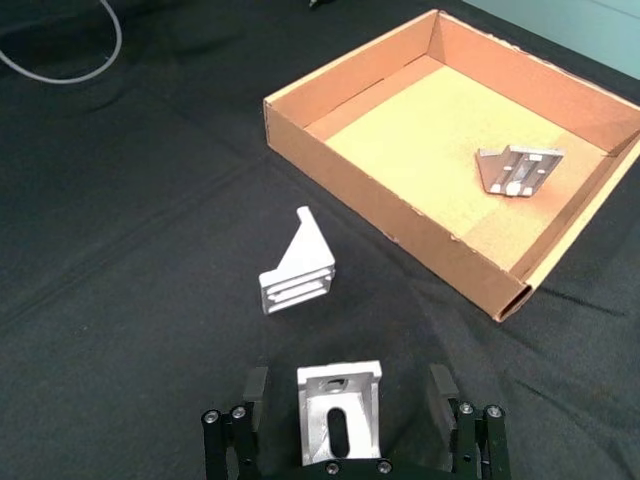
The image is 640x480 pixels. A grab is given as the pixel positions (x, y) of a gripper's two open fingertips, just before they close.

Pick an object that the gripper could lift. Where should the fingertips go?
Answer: [[262, 271], [348, 268]]

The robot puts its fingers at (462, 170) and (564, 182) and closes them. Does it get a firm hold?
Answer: Yes

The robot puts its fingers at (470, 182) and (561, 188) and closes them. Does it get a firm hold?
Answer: Yes

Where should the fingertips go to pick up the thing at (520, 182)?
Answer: [[455, 175], [571, 182]]

